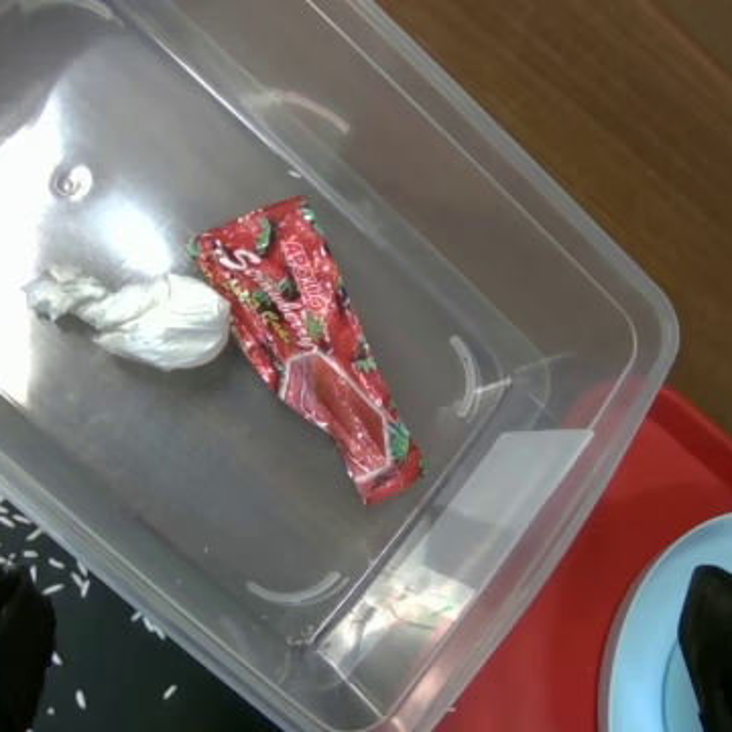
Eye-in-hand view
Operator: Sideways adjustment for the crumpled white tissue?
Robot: Left 3.5 inches
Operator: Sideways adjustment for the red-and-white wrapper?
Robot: Left 0.9 inches
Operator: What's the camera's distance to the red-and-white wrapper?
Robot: Around 11.1 inches
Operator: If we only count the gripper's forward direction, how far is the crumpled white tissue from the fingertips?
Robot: Around 6.3 inches
